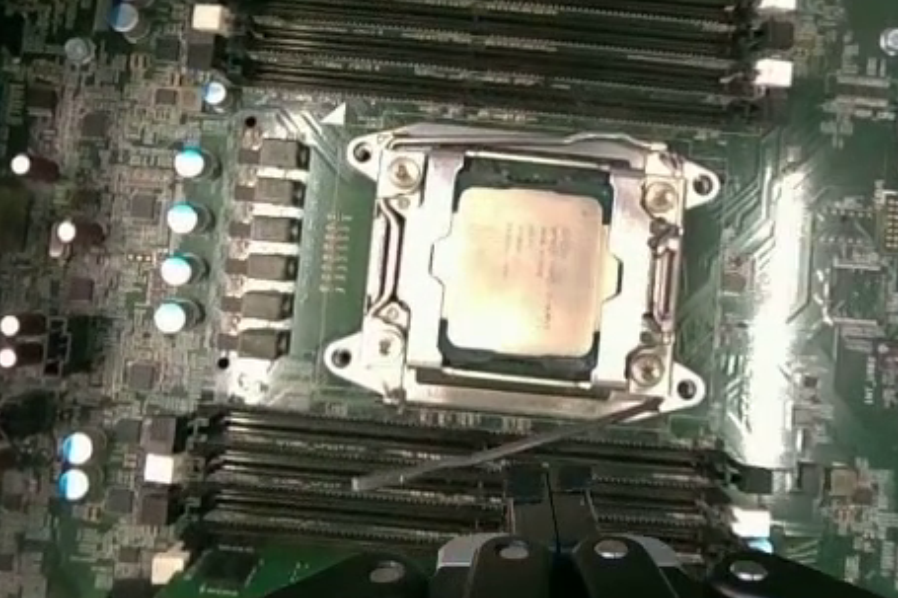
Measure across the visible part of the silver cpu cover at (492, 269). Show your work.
Physical size ≈ 8.2 cm
Endpoints: (370, 261), (675, 281)
Apparent size = √((675 − 370)² + (281 − 261)²) = 306 px
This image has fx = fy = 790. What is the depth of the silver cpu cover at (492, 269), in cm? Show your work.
Depth = focal length × physical size / apparent size = 790 × 8.2 / 306 = 21.2 cm
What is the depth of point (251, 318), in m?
0.211
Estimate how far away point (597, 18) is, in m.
0.219
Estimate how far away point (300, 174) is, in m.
0.215
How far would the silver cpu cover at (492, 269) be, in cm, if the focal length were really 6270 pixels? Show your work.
Depth = focal length × physical size / apparent size = 6270 × 8.2 / 306 = 168.0 cm
